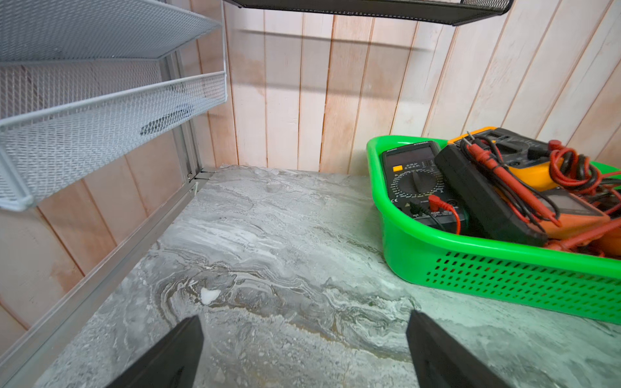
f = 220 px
Which is closer: the surface at <159, 366>, the surface at <146, 289>? Answer in JSON.
=> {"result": "surface at <159, 366>"}
What's the camera's distance to the surface at <221, 241>? I need it in cm. Roughly is fine. Answer in JSON.
=> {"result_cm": 29}
Which one is less deep in the scene, the surface at <200, 93> or the surface at <48, 355>? Answer in JSON.
=> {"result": "surface at <48, 355>"}
